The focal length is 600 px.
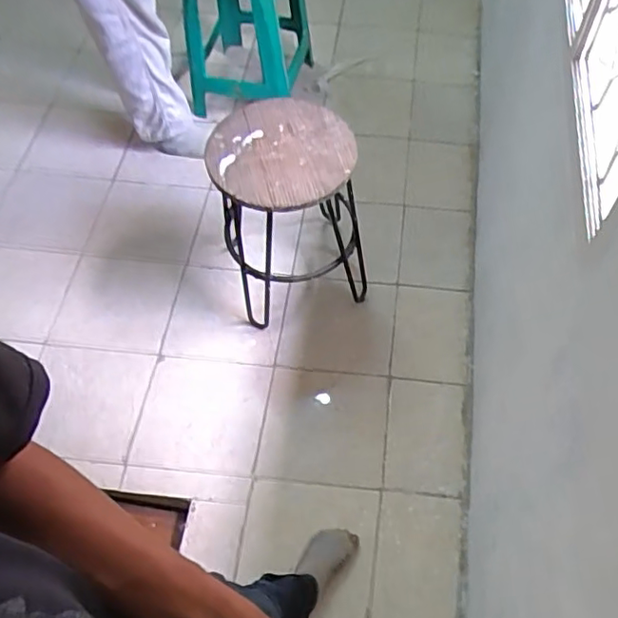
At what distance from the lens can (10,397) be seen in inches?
15.12

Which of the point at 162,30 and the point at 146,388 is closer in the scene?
the point at 146,388

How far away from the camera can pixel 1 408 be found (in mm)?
378

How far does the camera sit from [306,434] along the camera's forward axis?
144.3 cm

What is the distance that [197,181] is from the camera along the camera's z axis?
1907mm

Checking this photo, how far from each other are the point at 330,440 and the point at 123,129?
1308mm

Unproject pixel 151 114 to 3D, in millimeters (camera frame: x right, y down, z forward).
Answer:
(-449, -556, 1849)

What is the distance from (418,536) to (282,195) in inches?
31.20

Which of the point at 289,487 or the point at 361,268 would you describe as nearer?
the point at 289,487

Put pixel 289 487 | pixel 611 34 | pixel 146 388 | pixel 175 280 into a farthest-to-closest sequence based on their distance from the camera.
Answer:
pixel 175 280 > pixel 146 388 > pixel 289 487 > pixel 611 34

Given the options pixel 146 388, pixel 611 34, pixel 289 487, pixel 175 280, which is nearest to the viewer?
pixel 611 34

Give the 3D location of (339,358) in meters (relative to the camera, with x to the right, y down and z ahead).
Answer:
(0.081, 0.130, 1.537)

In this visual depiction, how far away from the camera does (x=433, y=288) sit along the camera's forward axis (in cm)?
165.8

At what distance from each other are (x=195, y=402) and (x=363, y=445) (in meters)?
0.432

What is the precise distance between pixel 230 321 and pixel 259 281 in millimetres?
137

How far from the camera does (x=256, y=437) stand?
56.79 inches

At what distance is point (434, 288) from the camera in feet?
5.444

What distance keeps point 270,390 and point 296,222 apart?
0.543 metres

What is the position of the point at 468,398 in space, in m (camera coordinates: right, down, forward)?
(0.397, 0.224, 1.453)

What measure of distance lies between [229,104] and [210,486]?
125.5cm

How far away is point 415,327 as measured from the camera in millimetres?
1602

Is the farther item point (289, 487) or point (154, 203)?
point (154, 203)

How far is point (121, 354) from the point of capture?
5.284 ft
